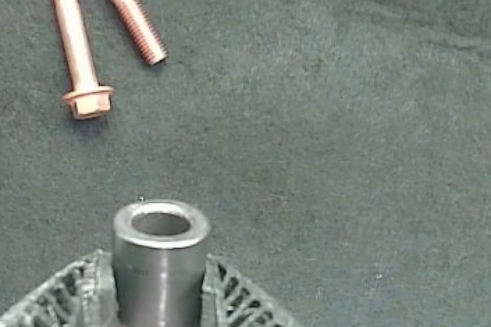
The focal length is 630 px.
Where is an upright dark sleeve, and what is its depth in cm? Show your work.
Position in the image: (160, 313)
Edge pixels: (116, 298), (200, 298)
Span in the image = 200 - 116 = 84 px
Physical span ≈ 1.8 cm
Distance = focal length × physical span / span in the image = 630 × 1.8 / 84 = 13.5 cm
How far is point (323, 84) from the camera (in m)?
0.267
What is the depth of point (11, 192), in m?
0.262
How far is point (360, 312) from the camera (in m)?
0.275
